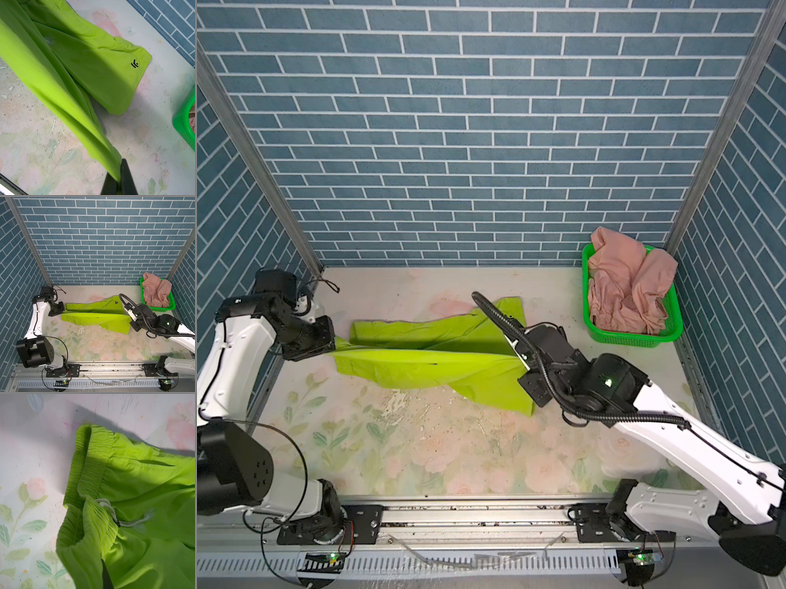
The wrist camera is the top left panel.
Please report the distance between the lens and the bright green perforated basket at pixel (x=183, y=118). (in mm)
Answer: around 299 mm
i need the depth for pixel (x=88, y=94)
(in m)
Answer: around 0.366 m
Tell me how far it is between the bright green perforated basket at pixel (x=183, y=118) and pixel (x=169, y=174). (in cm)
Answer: around 19.0 cm
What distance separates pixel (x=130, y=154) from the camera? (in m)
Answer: around 0.334 m
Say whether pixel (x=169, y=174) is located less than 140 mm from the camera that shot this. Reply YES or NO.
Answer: NO
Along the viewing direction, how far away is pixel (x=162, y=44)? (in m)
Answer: around 0.474 m
